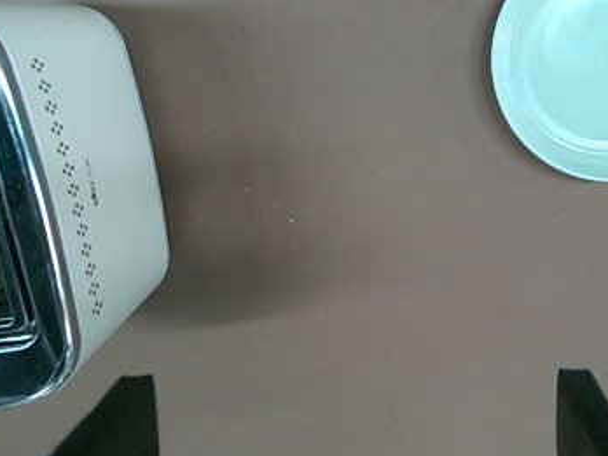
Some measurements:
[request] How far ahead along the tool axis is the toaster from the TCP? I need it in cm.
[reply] About 22.8 centimeters.
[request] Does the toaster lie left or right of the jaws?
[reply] Left!
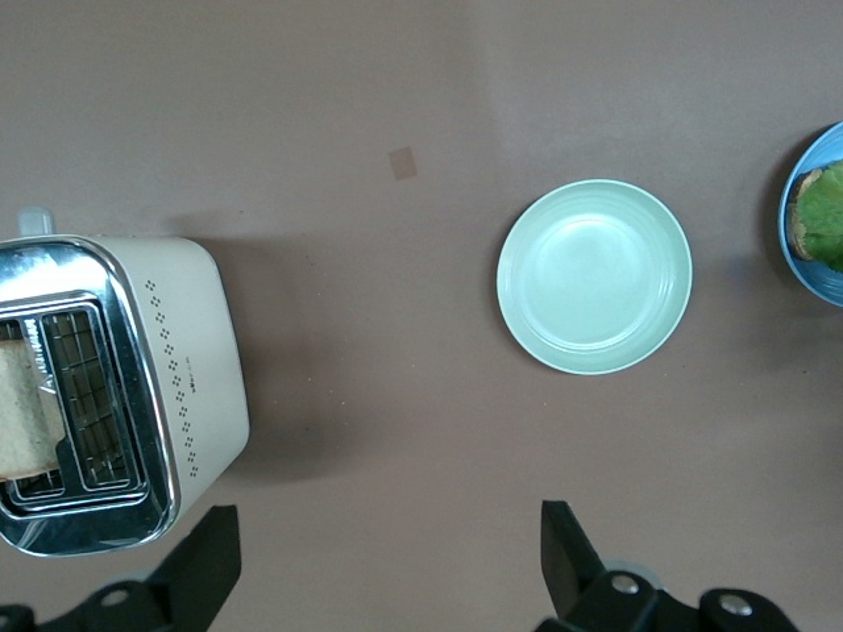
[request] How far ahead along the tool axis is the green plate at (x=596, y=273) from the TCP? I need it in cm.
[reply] About 38.0 centimeters.
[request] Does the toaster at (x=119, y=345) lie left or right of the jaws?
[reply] Left!
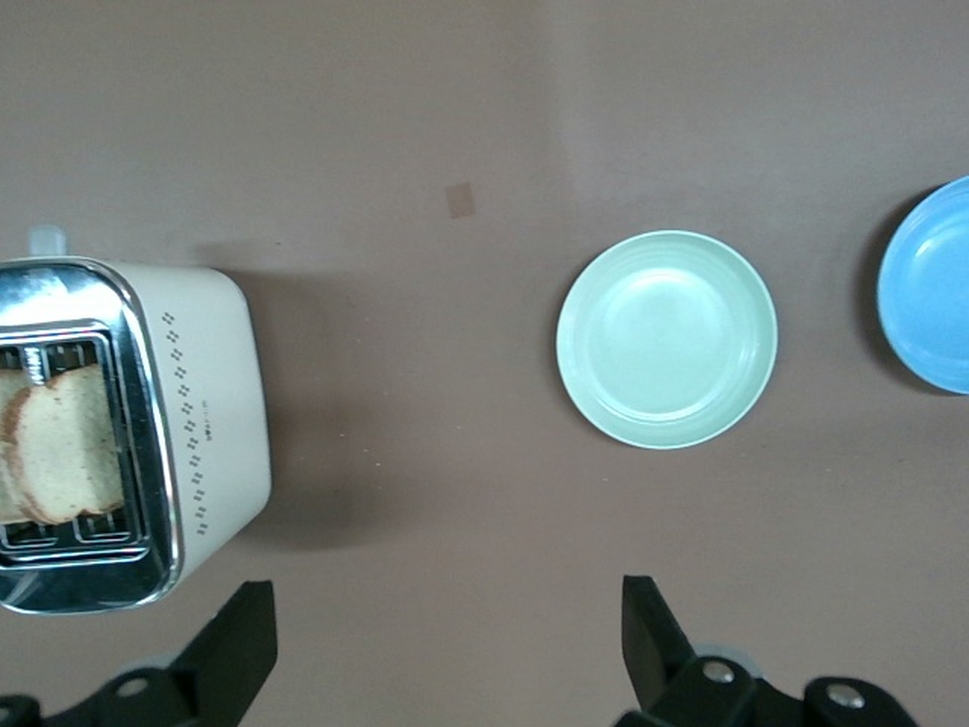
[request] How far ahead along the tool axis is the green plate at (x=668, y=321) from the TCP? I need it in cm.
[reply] About 39.1 centimeters.
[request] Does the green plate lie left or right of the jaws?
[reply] Right!
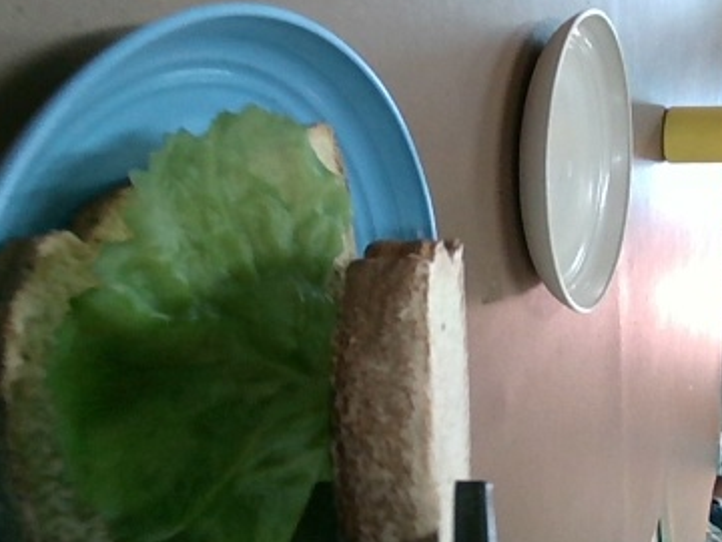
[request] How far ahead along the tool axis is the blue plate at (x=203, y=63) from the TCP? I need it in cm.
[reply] About 6.4 centimeters.
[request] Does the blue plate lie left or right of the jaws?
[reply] Left!
